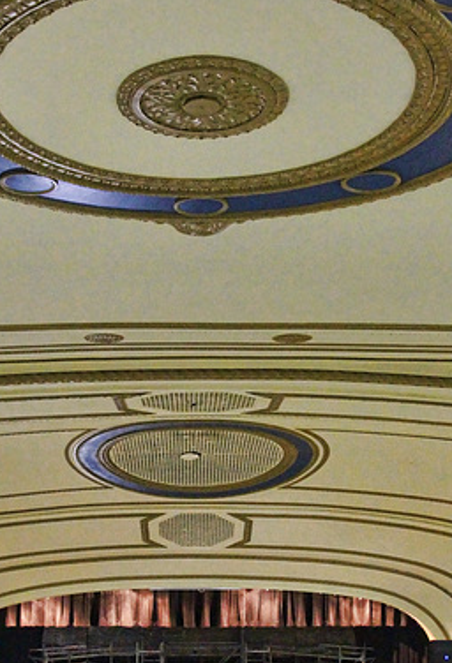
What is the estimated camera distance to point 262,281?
5794mm

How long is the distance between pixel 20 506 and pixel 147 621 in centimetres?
699

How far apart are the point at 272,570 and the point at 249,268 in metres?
11.8

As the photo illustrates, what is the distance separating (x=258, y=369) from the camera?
8.20 m

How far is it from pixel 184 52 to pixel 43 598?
51.7ft

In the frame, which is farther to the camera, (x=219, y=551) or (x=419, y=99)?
(x=219, y=551)

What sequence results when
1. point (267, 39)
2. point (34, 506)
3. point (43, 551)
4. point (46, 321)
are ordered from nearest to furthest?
point (267, 39)
point (46, 321)
point (34, 506)
point (43, 551)

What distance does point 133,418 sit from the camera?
380 inches

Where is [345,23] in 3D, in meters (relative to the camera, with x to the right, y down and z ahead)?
(0.35, -0.90, 3.15)

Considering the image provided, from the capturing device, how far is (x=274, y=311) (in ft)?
20.9

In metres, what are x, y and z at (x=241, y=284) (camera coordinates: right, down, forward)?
(0.08, -0.26, 5.86)

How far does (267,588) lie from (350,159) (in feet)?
45.1

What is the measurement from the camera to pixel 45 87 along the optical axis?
3.50 meters

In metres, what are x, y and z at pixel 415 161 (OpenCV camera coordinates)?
(0.74, -0.66, 4.16)

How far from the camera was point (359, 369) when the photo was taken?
317 inches

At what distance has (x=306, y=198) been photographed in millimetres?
4557

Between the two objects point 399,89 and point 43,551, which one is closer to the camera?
point 399,89

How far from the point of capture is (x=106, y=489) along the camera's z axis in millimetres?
12190

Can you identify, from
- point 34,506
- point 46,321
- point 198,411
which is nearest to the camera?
point 46,321

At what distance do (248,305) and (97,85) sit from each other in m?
2.93

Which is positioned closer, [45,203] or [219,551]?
[45,203]

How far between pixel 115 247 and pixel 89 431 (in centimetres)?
501

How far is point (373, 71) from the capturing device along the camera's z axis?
11.3 ft
